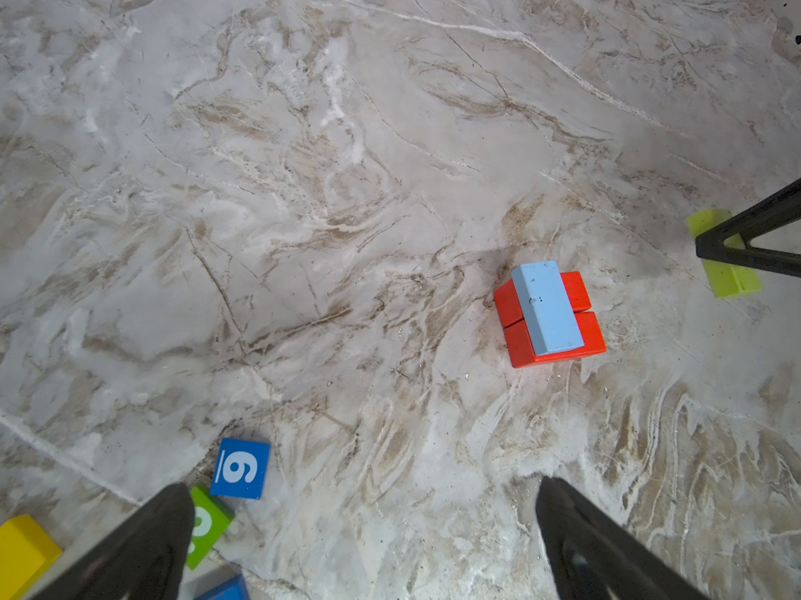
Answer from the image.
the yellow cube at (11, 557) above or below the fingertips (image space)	below
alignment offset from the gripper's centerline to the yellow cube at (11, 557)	left 19 centimetres, then down 11 centimetres
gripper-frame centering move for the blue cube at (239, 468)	left 8 centimetres, then down 9 centimetres
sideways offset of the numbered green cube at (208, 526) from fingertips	left 9 centimetres
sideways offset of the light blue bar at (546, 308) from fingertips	right 13 centimetres
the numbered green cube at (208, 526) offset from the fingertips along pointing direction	7 centimetres
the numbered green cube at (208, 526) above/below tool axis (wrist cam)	down 11 centimetres
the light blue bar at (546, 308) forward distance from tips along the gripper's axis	15 centimetres
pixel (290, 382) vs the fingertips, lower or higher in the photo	higher
